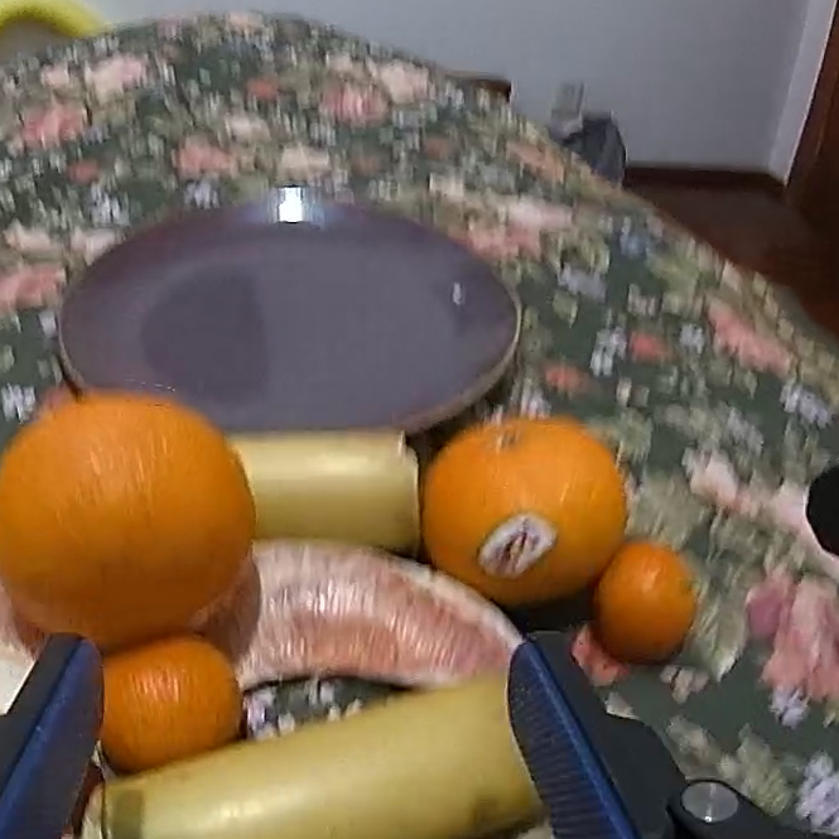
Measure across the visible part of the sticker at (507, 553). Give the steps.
Actual size: about 2.1 cm
Opposite edges: (488, 573), (542, 519)
Size in the image = sqrt((542 - 488)^2 + (573 - 519)^2) = 76 px
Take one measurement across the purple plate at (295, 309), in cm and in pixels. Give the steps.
Actual size: about 19.6 cm
Opposite edges: (62, 310), (517, 310)
Size in the image = 517 - 62 = 455 px
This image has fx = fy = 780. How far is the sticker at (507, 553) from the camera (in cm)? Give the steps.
Depth = focal length * actual size / size in the image = 780 * 2.1 / 76 = 21.6 cm
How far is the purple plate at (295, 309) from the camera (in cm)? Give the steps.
Depth = focal length * actual size / size in the image = 780 * 19.6 / 455 = 33.6 cm
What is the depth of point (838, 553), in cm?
12.0
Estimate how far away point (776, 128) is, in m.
1.943
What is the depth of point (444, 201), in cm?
45.9
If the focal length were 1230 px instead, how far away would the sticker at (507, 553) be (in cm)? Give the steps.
Depth = focal length * actual size / size in the image = 1230 * 2.1 / 76 = 34.0 cm
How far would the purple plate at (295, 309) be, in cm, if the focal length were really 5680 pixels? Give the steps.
Depth = focal length * actual size / size in the image = 5680 * 19.6 / 455 = 244.7 cm
